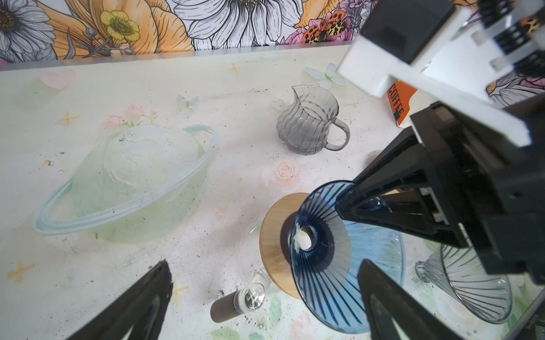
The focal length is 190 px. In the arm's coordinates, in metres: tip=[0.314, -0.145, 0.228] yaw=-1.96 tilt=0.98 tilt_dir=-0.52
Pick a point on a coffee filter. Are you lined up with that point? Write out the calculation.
Coffee filter: pixel (339, 241)
Where the gripper would land, going straight down: (235, 276)
Offset right in the picture ≈ 0.084 m
Offset up in the picture ≈ 0.026 m
Picture right, in the arm's axes = (cos(yaw), sin(yaw)) = (cos(-1.96), sin(-1.96)) = (-0.379, -0.925)
Picture up, in the arm's axes = (-sin(yaw), cos(yaw)) = (0.925, -0.379)
Move = offset right × picture right + offset up × picture up = 0.084 × (-0.379, -0.925) + 0.026 × (0.925, -0.379) = (-0.008, -0.088) m
Target = tip + move = (0.314, -0.145) + (-0.008, -0.088) = (0.306, -0.233) m
Distance to move = √((-0.008)² + (-0.088)²) = 0.088 m
Lined up (within 0.02 m)? 0.088 ≥ 0.02, so no
